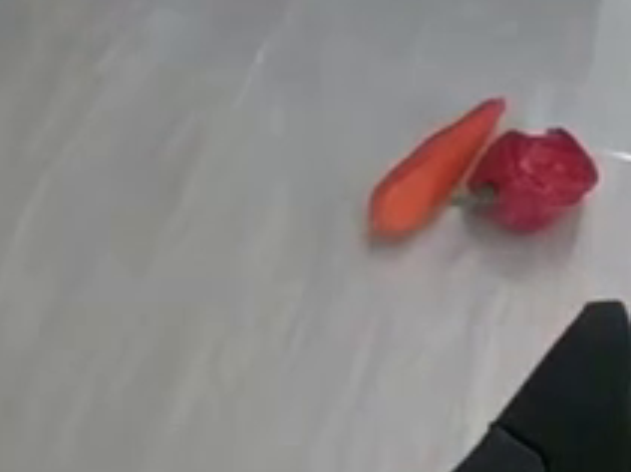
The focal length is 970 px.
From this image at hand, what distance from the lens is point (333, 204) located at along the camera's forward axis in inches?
11.01

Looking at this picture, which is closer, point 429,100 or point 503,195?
point 503,195

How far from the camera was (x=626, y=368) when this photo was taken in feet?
0.274

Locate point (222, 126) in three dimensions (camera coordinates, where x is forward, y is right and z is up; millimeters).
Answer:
(297, -25, 32)

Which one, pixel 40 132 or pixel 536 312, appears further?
pixel 40 132

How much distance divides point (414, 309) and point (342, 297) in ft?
0.063

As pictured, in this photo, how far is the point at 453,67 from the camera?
308mm

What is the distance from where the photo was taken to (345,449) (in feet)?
0.782

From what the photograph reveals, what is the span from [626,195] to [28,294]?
16.3cm

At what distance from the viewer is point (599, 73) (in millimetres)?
304

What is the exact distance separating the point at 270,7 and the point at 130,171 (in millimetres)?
76

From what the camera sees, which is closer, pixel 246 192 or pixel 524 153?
pixel 524 153

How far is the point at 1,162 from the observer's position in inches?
11.51

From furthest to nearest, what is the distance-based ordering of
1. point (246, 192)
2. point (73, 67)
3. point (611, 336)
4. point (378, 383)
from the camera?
point (73, 67) → point (246, 192) → point (378, 383) → point (611, 336)

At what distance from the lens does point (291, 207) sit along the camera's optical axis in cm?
28.0

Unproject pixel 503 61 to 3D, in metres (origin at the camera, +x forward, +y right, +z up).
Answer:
(0.308, 0.061, 0.057)

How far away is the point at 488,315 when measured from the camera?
0.842 ft

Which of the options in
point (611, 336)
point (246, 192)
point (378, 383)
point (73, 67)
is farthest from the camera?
point (73, 67)

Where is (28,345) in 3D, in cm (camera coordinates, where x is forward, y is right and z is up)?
(25.9, -6.7, -2.6)

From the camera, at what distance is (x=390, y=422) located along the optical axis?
0.791ft

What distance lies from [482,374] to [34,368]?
0.108 meters

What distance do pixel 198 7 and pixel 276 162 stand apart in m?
0.070

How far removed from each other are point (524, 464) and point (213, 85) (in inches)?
9.86
